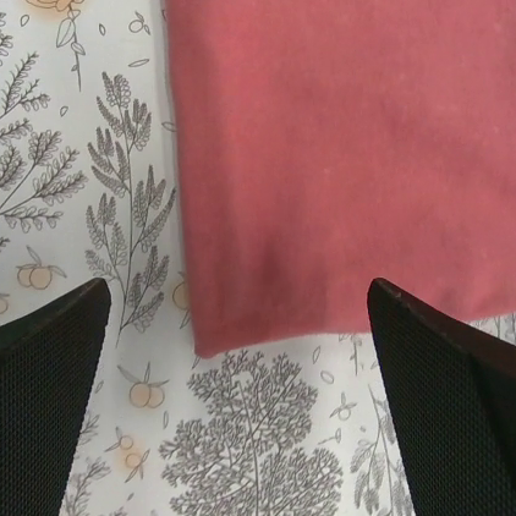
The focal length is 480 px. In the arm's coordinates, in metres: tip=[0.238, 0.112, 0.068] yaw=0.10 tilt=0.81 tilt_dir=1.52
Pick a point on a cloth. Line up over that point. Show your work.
Cloth: at (402, 100)
Going straight down, the gripper lands at: (221, 267)
Error right in the picture ≈ 0.073 m
Error up in the picture ≈ 0.067 m
Picture right, in the arm's axes = (cos(yaw), sin(yaw)) = (cos(0.10), sin(0.10)) = (0.995, 0.100)
Picture up, in the arm's axes = (-sin(yaw), cos(yaw)) = (-0.100, 0.995)
Move = error right × picture right + error up × picture up = 0.073 × (0.995, 0.100) + 0.067 × (-0.100, 0.995) = (0.066, 0.074) m
Target = tip + move = (0.238, 0.112) + (0.066, 0.074) = (0.304, 0.186) m
Distance to move = √(0.066² + 0.074²) = 0.099 m
Lined up already (within 0.02 m)? 0.099 ≥ 0.02, so no
